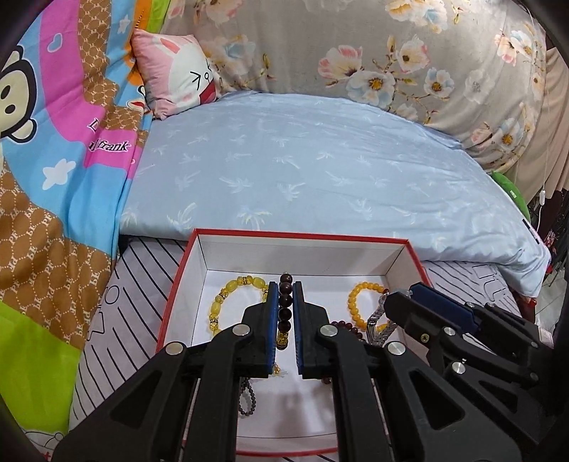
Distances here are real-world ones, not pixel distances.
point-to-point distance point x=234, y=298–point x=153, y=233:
13 cm
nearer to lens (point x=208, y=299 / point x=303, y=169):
point x=208, y=299
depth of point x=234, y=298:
22 cm
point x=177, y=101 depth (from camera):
55 cm
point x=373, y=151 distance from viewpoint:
49 cm
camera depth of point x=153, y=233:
24 cm
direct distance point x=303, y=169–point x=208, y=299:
26 cm
